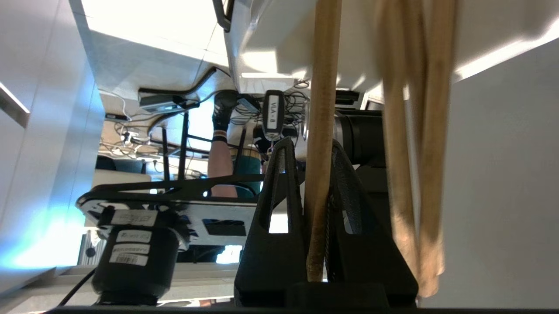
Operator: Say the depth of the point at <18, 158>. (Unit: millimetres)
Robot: 563 millimetres
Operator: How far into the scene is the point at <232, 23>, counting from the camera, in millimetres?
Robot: 568 millimetres
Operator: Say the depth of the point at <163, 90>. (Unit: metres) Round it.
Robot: 1.34 metres
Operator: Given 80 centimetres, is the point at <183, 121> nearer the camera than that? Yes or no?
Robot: no
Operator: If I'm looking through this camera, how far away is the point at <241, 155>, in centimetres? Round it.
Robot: 193 centimetres
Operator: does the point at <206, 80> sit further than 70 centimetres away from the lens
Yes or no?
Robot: yes
